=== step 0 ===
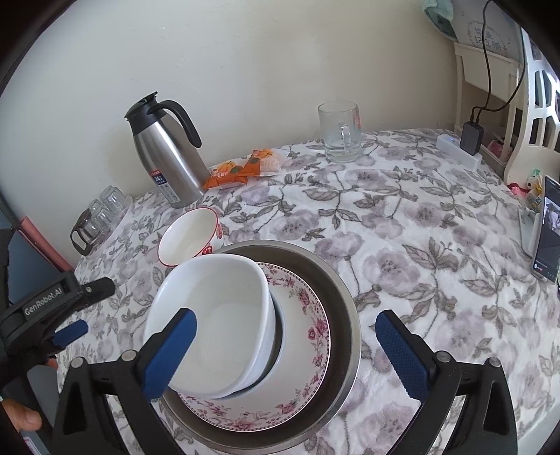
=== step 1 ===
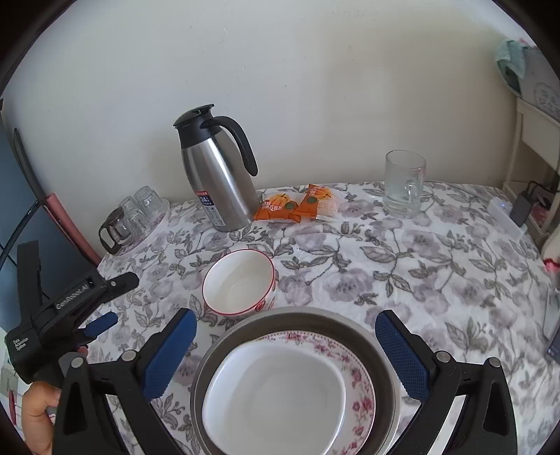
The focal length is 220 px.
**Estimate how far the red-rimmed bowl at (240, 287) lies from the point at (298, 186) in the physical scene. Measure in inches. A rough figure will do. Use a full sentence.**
A straight line from the point at (298, 186) to the red-rimmed bowl at (240, 287) would be 12 inches long.

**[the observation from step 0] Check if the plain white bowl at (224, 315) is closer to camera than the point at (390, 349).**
nope

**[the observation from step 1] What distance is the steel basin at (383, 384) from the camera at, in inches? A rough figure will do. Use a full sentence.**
The steel basin at (383, 384) is at a depth of 7 inches.

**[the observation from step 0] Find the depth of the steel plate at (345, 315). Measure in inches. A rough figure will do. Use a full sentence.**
As far as I can tell, the steel plate at (345, 315) is 7 inches from the camera.

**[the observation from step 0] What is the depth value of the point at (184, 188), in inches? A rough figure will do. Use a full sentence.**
The camera sees the point at (184, 188) at a depth of 17 inches.

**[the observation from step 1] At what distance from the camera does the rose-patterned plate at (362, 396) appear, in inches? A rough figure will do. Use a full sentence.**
The z-distance from the camera to the rose-patterned plate at (362, 396) is 7 inches.

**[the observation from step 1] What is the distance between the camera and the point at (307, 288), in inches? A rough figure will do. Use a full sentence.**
The point at (307, 288) lies at roughly 13 inches from the camera.

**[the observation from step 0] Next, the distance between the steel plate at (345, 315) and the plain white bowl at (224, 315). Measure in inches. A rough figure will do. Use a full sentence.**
The Euclidean distance from the steel plate at (345, 315) to the plain white bowl at (224, 315) measures 4 inches.

